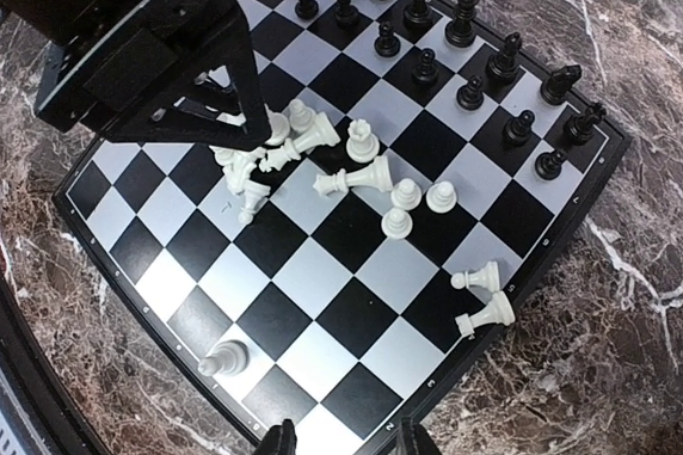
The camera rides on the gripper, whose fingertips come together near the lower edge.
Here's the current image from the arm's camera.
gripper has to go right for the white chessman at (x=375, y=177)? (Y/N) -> Y
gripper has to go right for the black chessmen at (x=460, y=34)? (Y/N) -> Y
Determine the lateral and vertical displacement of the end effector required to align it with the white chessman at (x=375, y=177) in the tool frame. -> right by 1.4 cm, up by 2.6 cm
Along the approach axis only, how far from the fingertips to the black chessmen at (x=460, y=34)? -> 18.5 cm
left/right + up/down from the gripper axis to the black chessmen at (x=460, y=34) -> right by 6.7 cm, up by 10.1 cm
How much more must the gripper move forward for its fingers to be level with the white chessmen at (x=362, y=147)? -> 14.9 cm
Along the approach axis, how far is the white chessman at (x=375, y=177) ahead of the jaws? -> 13.3 cm
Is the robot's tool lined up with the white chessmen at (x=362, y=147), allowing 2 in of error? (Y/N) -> Y
